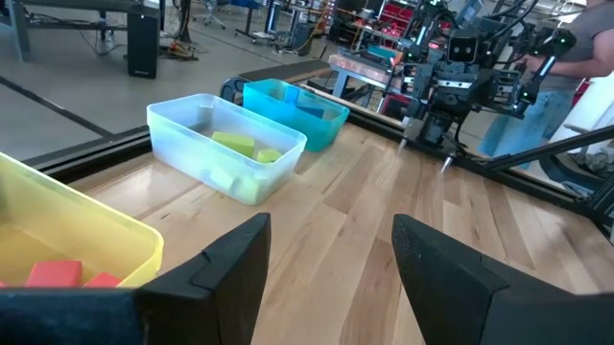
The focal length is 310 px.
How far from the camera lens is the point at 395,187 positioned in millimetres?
537

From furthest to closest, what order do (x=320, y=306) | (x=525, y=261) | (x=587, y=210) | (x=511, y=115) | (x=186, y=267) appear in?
(x=587, y=210) → (x=511, y=115) → (x=525, y=261) → (x=320, y=306) → (x=186, y=267)

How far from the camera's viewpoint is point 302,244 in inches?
13.77

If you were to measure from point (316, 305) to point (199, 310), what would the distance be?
25.8cm

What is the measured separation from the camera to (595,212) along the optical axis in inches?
25.47

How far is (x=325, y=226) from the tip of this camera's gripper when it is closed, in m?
0.285

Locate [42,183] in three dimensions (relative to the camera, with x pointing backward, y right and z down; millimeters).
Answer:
(-238, -206, 6)

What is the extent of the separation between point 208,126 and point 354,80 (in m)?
1.865

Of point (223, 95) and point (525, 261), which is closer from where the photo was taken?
point (525, 261)

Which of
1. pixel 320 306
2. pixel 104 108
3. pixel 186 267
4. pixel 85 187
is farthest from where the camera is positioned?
pixel 104 108

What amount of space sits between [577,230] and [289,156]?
586 mm

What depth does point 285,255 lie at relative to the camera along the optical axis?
32.9cm

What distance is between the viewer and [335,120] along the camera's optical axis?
55.1 centimetres

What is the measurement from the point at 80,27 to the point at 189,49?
99.4 cm

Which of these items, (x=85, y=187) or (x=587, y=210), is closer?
(x=85, y=187)

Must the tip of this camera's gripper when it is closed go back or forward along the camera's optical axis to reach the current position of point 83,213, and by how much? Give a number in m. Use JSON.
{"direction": "forward", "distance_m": 0.126}

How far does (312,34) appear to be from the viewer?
12.571 feet

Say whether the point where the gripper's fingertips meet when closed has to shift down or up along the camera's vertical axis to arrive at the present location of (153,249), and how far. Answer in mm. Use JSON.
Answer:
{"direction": "down", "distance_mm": 35}

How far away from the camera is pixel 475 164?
27.66 inches

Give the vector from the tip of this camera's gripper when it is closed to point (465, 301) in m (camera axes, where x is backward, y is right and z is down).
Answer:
(0.041, 0.025, 0.009)

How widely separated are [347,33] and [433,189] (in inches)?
139.76

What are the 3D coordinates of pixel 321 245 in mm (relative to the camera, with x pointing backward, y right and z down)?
(-357, 15, 81)

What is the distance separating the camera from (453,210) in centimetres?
52.1

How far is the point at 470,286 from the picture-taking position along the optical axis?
67mm

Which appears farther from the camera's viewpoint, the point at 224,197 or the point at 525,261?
the point at 525,261

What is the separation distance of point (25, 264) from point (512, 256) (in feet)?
1.842

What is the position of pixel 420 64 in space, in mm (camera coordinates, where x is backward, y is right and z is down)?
(-590, 213, -212)
